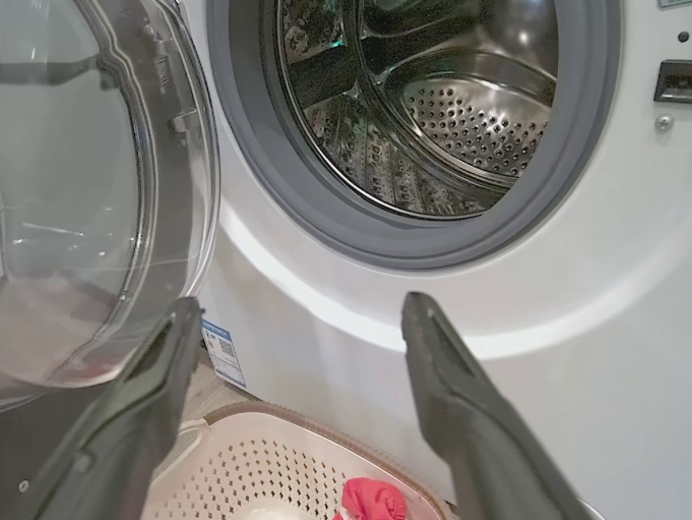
From this vantage point, how far off is the surface at (390, 134)?
756 millimetres

Quick one: depth of the surface at (386, 71)?
739 millimetres

For this image, is the surface at (673, 343) less than 400 millimetres away from the camera? Answer yes or no.
Yes

What distance is the surface at (353, 99) from the camera at?
724 millimetres

What's the camera depth reading for the surface at (284, 290)?
542 millimetres

distance the surface at (320, 496) and the surface at (284, 290)
228 millimetres

How distant is the surface at (515, 314) from the surface at (353, 99)?
437 millimetres

Is the surface at (515, 314) less than 200 millimetres from the camera? Answer yes or no.
No

